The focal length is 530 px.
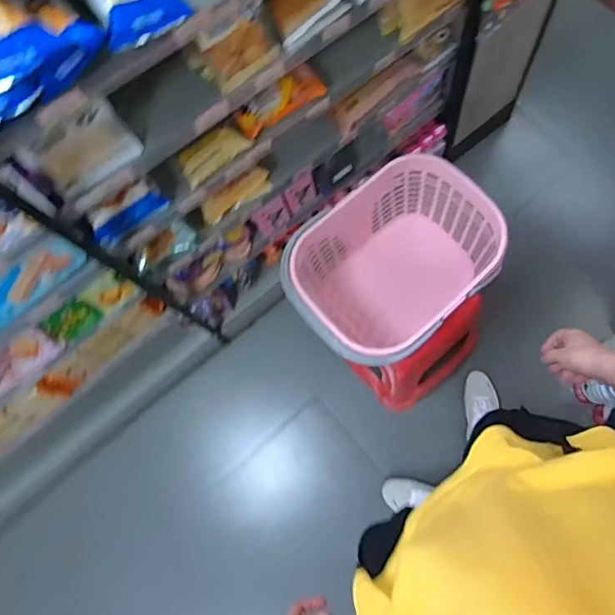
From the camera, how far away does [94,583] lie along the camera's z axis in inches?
77.60

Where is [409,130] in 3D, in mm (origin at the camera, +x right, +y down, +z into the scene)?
(298, -518, 1461)

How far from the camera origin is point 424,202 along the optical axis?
3.923 feet

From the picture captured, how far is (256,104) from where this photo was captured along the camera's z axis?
3.221 feet

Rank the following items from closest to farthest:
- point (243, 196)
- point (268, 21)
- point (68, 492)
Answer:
point (268, 21) → point (243, 196) → point (68, 492)

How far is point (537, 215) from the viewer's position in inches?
82.33

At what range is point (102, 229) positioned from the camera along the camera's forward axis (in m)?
0.967

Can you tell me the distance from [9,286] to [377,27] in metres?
0.836

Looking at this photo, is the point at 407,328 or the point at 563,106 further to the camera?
the point at 563,106

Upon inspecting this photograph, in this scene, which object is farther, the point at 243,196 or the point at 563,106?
the point at 563,106

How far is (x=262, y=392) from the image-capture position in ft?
6.059

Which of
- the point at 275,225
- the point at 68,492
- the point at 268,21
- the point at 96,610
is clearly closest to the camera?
the point at 268,21

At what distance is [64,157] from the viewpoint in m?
0.807

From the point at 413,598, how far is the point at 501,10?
3.729ft

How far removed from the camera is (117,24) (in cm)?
62.0

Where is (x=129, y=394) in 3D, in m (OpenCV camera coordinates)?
(-0.518, 0.246, 1.691)

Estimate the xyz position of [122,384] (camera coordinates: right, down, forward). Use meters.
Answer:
(-0.521, 0.208, 1.631)

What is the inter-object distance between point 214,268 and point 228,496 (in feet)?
3.170

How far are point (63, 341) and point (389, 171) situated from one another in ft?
2.462

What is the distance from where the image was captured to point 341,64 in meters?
1.056

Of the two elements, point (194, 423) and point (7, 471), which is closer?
point (7, 471)

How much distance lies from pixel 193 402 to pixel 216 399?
0.073 metres

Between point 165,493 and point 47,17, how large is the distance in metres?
1.627
